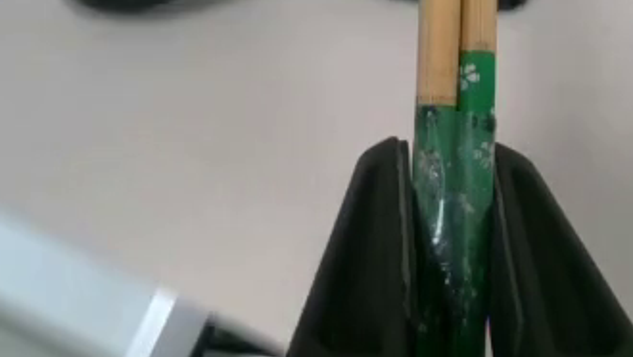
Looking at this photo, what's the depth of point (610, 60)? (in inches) Somewhere near 9.0 in.
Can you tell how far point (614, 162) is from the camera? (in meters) 0.224 m from the camera.
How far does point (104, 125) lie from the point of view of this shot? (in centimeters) Close to 24.3 cm.
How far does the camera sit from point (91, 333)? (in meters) Looks like 0.640 m.
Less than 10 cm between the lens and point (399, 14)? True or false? false
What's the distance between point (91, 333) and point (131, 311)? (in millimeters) Close to 46 mm.
